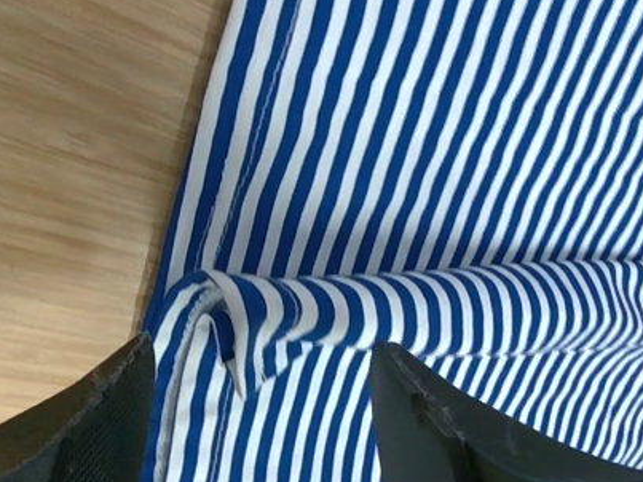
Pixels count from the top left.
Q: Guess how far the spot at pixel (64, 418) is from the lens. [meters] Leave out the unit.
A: 0.089
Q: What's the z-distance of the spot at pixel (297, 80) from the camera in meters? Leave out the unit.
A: 0.167
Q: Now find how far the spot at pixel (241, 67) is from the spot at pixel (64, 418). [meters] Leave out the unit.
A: 0.100
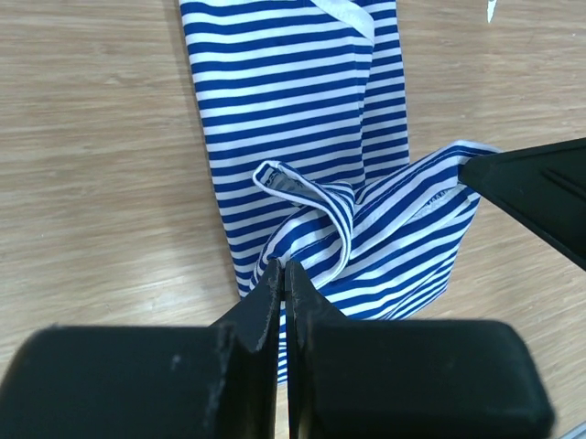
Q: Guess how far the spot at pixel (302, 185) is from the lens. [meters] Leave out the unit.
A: 0.171
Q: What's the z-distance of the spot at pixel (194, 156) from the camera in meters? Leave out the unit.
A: 0.218
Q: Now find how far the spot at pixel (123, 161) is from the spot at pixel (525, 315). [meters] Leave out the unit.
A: 0.418
